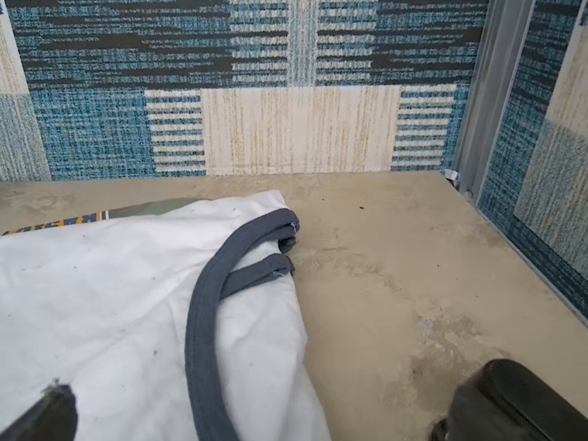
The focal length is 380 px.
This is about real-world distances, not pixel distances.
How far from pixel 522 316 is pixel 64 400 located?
1.060ft

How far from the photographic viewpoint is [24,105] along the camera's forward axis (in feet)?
1.459

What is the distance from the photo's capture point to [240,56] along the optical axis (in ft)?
1.458

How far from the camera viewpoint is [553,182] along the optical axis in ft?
1.313

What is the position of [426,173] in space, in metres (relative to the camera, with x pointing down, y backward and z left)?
(-0.061, -0.528, -0.177)

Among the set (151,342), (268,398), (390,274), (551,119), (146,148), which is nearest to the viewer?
(268,398)

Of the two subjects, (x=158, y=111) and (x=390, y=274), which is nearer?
(x=390, y=274)

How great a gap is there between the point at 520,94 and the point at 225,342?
0.417m

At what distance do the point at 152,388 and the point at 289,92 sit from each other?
1.214 feet

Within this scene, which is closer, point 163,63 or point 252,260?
point 252,260

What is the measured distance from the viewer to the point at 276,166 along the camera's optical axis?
20.09 inches

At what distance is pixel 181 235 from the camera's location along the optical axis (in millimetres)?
296

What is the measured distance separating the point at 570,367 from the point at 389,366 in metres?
0.119

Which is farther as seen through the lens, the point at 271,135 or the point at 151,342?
the point at 271,135

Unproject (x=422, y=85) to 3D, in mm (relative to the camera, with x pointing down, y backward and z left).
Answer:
(-158, -476, -157)

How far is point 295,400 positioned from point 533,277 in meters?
0.256

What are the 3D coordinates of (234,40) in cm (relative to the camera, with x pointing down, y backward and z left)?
(-20.1, -43.4, 7.2)

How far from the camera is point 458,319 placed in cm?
31.5

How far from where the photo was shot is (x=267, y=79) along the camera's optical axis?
45.9 cm

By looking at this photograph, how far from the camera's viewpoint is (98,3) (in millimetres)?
402

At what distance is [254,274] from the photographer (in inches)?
10.46

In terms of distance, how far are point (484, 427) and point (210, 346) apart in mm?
148

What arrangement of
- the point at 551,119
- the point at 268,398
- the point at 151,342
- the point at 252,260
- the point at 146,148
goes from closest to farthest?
1. the point at 268,398
2. the point at 151,342
3. the point at 252,260
4. the point at 551,119
5. the point at 146,148
